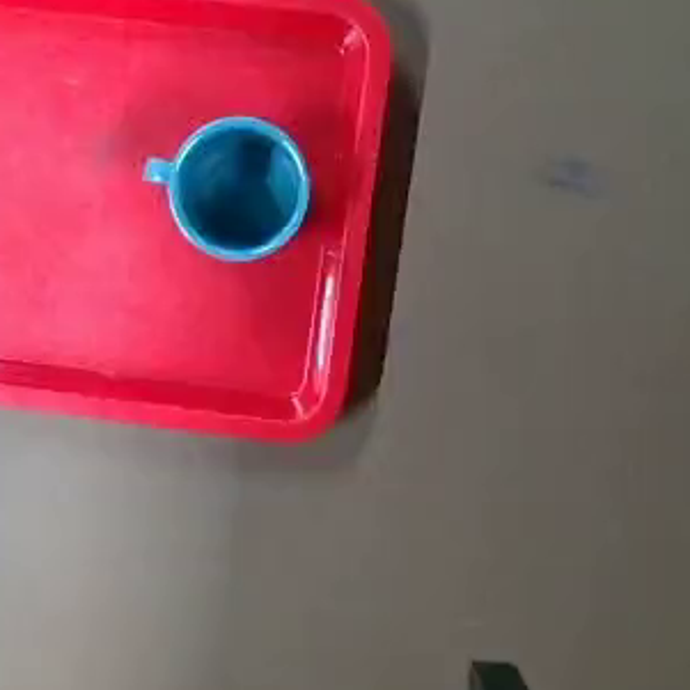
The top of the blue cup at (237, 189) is 61 millimetres above the tabletop.
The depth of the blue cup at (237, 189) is 543 millimetres.
